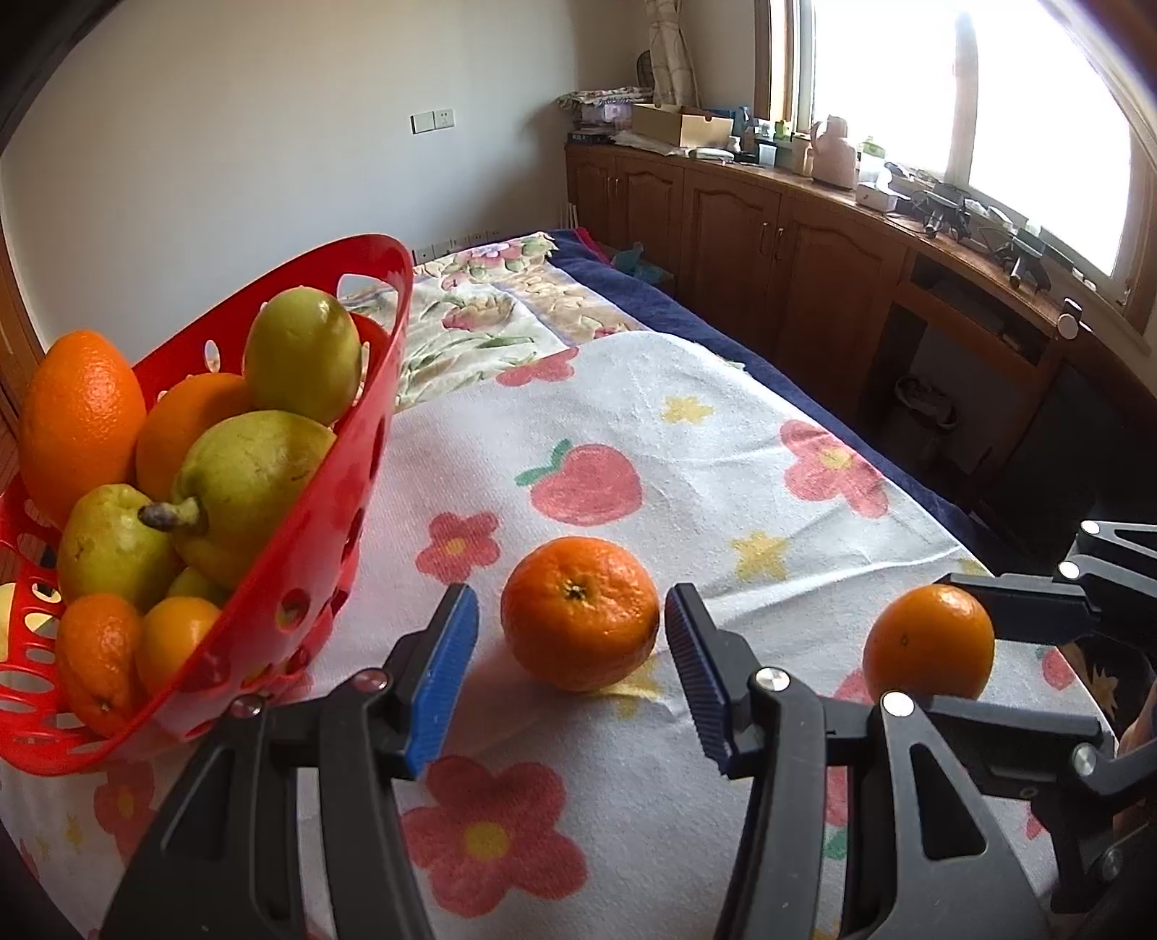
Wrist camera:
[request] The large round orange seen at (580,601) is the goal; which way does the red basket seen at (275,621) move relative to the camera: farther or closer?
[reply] Farther
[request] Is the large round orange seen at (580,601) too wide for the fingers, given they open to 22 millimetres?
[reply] Yes
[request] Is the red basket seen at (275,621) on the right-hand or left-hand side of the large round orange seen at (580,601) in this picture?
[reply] Left
